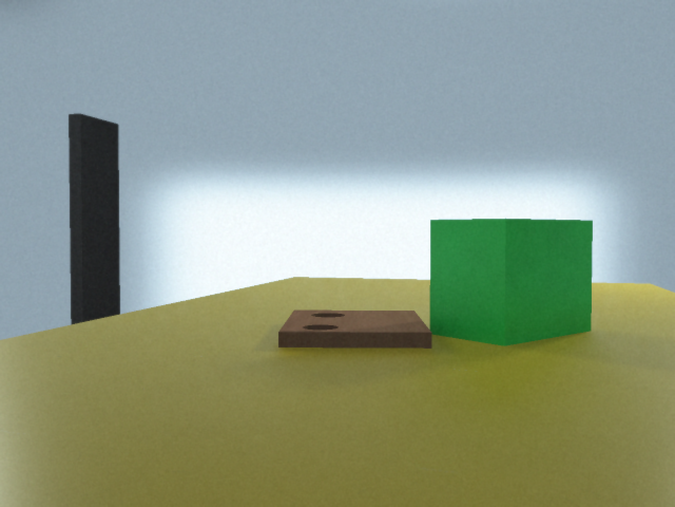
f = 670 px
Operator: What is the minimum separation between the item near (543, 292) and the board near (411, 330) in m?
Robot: ~0.005 meters
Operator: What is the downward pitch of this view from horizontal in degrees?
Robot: ~2°
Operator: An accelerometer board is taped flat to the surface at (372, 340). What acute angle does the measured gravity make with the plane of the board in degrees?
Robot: ~0°
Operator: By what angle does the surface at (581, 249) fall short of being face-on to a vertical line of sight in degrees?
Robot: ~90°
